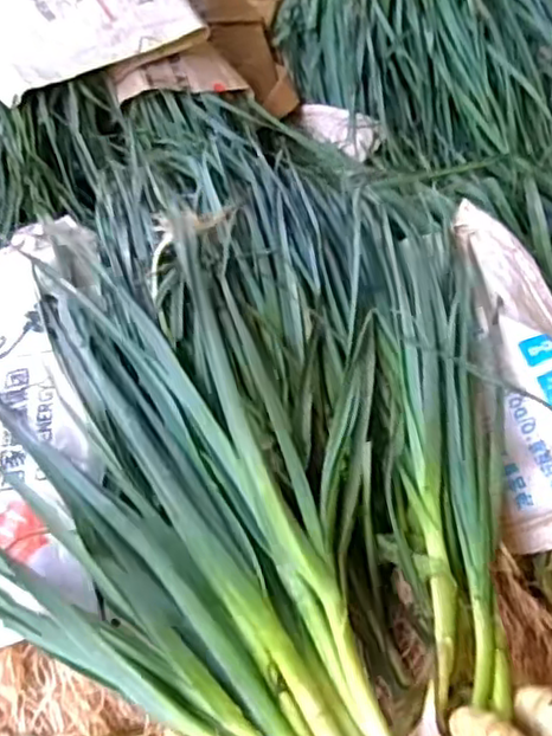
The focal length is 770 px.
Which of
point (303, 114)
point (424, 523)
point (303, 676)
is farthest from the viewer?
point (303, 114)

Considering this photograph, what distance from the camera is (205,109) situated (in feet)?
3.818

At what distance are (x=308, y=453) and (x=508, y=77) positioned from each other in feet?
2.943

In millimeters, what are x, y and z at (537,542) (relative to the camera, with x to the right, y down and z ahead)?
(202, 135, 578)

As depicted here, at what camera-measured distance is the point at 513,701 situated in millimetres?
406

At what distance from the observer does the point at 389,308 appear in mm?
703

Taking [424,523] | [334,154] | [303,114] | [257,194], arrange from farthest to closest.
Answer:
[303,114]
[334,154]
[257,194]
[424,523]

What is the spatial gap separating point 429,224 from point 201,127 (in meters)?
0.470

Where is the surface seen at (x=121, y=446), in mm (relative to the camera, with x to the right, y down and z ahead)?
(-123, 63, 622)

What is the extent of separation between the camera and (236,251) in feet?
2.561

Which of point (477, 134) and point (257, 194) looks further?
point (477, 134)

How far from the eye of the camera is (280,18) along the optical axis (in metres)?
1.516

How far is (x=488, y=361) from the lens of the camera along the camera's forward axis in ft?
2.117

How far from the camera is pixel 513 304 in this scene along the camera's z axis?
745 millimetres

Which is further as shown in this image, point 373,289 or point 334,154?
point 334,154

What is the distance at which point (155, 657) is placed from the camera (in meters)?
0.441

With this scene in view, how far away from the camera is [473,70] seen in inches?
48.03

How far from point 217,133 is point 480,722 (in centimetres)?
94.0

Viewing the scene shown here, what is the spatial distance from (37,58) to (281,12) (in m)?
0.605

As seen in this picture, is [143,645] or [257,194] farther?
[257,194]

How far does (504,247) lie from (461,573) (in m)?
0.425

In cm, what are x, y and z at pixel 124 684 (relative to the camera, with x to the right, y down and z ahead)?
(-8.5, 17.8, 43.1)

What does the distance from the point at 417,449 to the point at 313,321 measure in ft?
0.599
